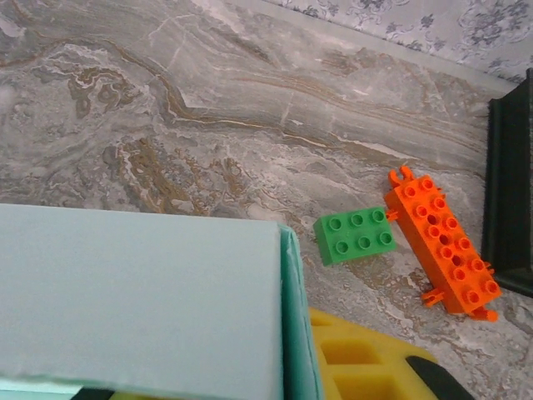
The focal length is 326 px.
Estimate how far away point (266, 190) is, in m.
0.244
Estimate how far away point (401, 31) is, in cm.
32.8
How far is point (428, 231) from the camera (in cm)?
22.4
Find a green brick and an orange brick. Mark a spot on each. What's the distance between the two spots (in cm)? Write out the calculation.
Green brick: pixel (355, 235), depth ≈ 22.0 cm
Orange brick: pixel (442, 250), depth ≈ 22.1 cm
Gap in the image plane ≈ 6.0 cm
Depth gap = 22.1 - 22.0 = 0.1 cm
Straight-line distance = √(gap in the image plane² + depth gap²) = √(6.0² + 0.1²) = 6.0 cm
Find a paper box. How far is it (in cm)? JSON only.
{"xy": [142, 300], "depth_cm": 7.0}
